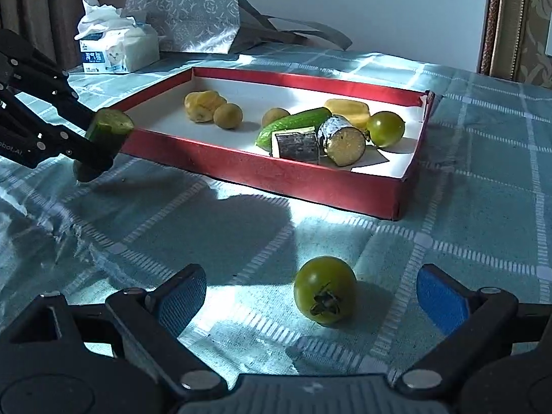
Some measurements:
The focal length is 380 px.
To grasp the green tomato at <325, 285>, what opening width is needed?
31 mm
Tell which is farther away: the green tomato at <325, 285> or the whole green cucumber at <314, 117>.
the whole green cucumber
